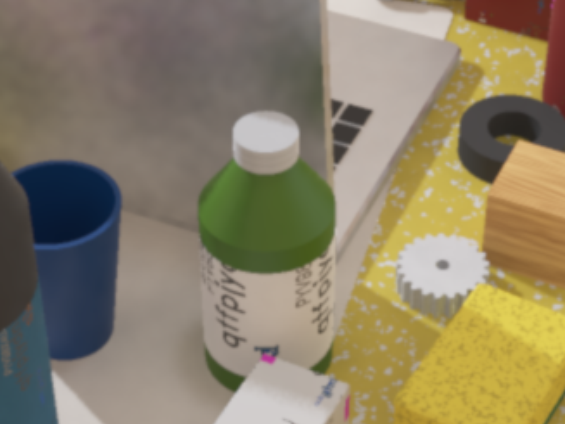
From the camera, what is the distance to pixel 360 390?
2.747 ft

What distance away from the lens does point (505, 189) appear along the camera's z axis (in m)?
0.875

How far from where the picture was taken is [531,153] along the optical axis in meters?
0.898

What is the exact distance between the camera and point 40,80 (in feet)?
2.897

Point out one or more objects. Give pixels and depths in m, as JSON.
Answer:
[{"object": "cup", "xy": [76, 265], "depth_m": 0.801}, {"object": "cube", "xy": [541, 213], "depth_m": 0.864}, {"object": "sponge", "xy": [489, 386], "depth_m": 0.793}]
